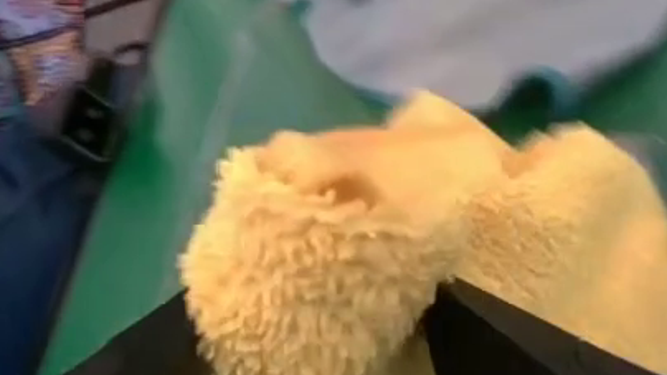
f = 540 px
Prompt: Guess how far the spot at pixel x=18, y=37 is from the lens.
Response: Roughly 2.354 meters.

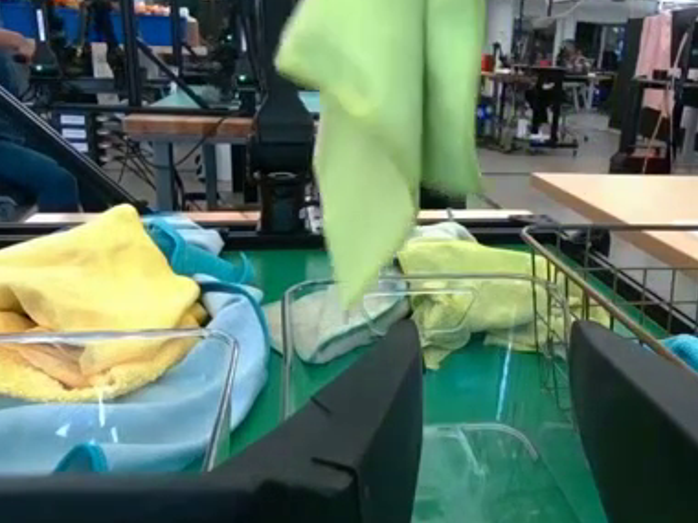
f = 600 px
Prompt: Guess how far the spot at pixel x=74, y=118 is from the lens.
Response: Roughly 2.251 meters.

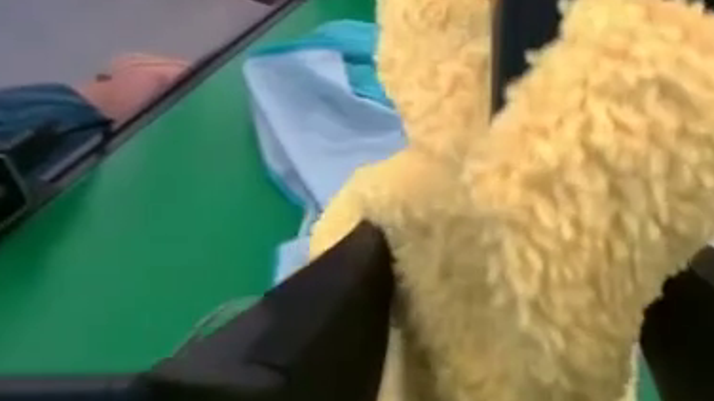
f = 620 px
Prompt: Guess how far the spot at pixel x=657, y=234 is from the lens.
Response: Roughly 0.069 meters.

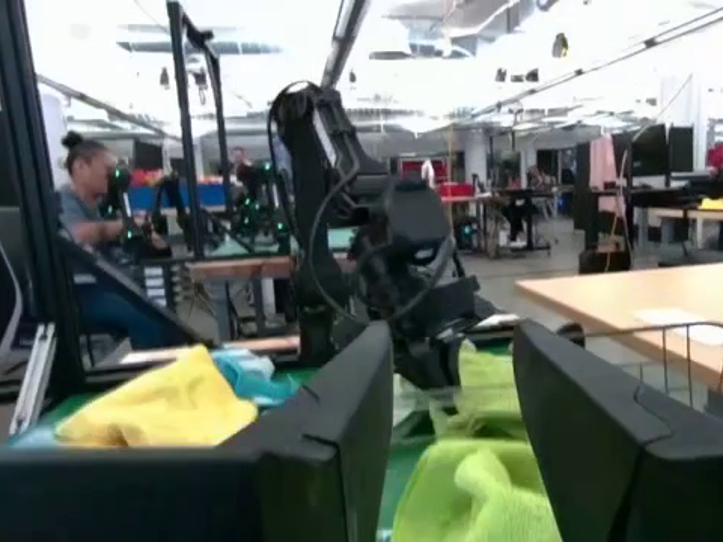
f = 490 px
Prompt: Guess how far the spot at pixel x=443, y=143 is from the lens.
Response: Roughly 5.418 meters.

